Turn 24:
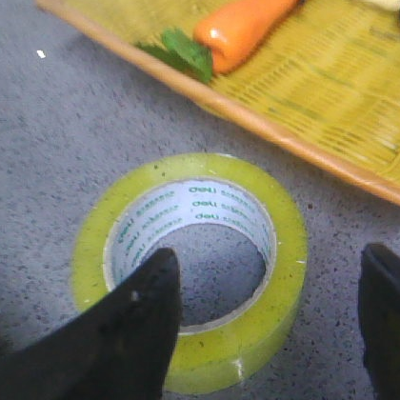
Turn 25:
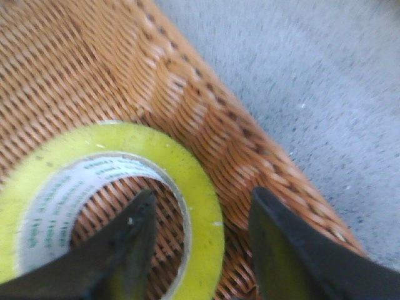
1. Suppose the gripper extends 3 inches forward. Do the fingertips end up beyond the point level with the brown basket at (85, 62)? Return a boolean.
false
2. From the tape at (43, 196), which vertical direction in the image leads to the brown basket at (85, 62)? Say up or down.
up
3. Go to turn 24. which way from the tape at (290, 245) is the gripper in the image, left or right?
left
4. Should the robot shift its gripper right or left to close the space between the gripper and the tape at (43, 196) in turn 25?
left
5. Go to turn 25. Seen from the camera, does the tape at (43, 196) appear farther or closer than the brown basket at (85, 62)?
closer
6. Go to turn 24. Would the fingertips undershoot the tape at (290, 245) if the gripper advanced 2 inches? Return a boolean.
true
